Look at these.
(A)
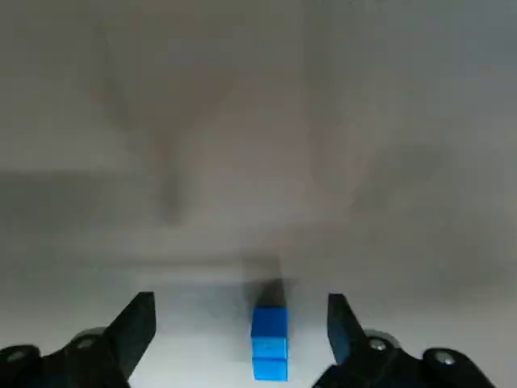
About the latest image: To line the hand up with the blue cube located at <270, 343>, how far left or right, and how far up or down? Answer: Roughly 1.4 centimetres right and 2.4 centimetres down.
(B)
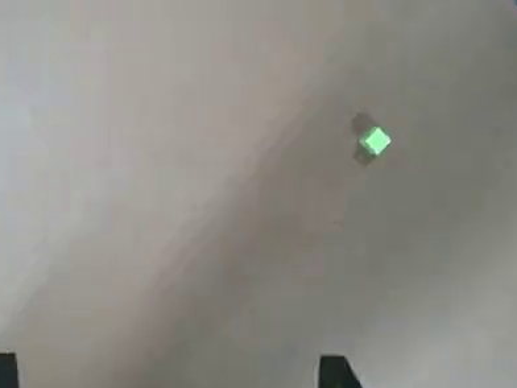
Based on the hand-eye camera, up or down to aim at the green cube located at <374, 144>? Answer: It has to go up to point at the green cube located at <374, 144>.
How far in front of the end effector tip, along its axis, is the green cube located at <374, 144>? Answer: Around 38.9 centimetres to go.
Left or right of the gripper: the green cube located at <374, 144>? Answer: For the green cube located at <374, 144>, it's right.
